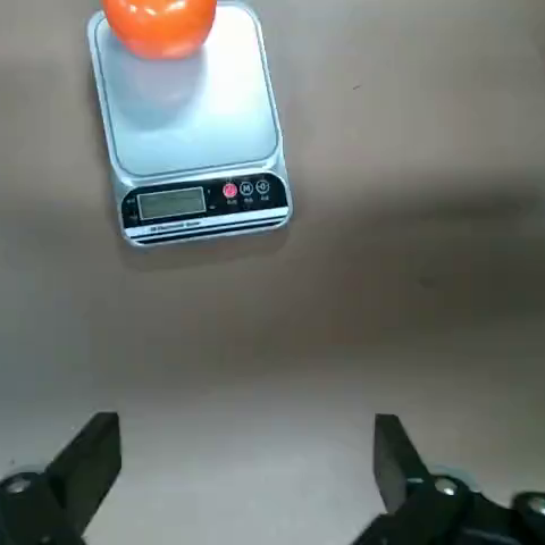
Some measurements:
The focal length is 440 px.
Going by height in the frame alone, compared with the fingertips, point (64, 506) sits lower.
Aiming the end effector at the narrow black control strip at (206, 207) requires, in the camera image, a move up.
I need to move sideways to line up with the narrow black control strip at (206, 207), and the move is 0.053 metres to the left.
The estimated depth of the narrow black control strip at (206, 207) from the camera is 0.378 metres.
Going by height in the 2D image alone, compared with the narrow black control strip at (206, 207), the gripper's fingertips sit lower.
